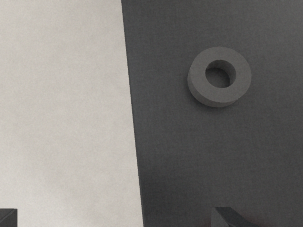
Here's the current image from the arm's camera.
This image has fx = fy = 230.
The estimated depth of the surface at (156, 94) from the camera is 254 mm.
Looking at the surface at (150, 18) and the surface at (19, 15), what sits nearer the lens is the surface at (150, 18).
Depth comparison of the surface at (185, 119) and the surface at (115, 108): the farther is the surface at (115, 108).
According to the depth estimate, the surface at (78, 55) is 1251 mm from the camera.
